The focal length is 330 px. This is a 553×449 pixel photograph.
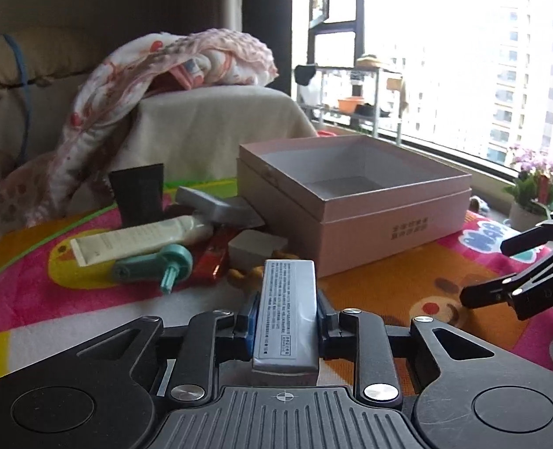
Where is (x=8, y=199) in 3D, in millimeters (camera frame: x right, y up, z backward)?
(-525, 45, -484)

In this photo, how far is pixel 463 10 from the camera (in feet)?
5.529

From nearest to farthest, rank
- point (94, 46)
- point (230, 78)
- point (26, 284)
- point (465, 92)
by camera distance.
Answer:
point (26, 284)
point (230, 78)
point (94, 46)
point (465, 92)

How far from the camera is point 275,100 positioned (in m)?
0.493

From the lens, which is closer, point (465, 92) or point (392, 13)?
point (465, 92)

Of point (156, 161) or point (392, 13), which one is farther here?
point (392, 13)

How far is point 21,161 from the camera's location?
75.0 cm

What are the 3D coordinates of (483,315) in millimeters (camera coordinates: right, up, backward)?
(159, -71, -210)

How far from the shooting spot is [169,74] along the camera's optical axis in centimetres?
43.9

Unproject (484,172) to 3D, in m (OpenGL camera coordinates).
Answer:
(1.321, 0.323, -1.776)

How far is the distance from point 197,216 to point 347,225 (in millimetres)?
139

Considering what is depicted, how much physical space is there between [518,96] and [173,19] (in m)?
2.083

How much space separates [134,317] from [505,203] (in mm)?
2070

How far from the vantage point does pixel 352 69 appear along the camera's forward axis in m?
2.140

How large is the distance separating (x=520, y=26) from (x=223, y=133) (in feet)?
7.286

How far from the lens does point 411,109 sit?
2247 mm

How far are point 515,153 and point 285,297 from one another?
1.830m

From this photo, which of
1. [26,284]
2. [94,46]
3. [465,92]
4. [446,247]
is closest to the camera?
[26,284]

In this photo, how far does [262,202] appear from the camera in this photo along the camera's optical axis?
34.1 centimetres

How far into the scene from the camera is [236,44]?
1.590 ft

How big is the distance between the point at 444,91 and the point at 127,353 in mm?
2592

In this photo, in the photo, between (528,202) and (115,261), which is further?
(528,202)

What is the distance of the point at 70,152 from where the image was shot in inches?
15.63
